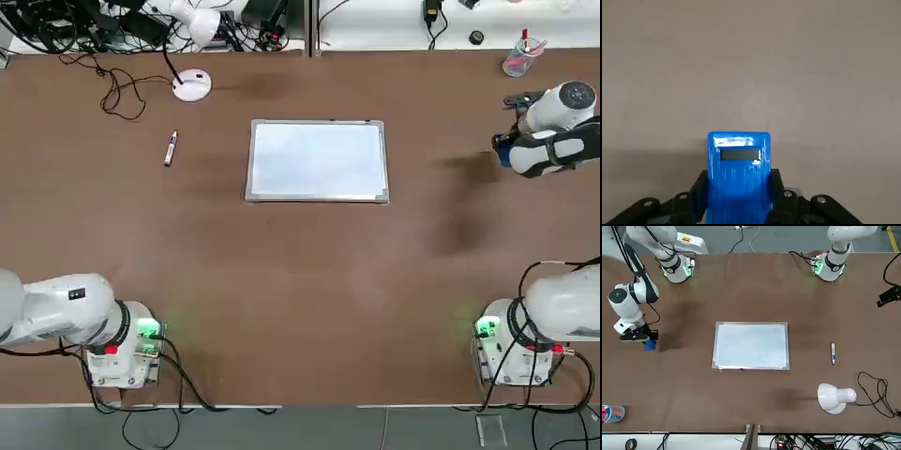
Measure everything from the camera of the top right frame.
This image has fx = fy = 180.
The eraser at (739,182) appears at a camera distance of 139 millimeters.
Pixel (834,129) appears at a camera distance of 251 millimeters.
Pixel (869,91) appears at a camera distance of 267 millimeters.
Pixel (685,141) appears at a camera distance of 226 millimeters.
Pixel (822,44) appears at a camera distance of 268 millimeters.
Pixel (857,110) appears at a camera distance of 260 millimeters.
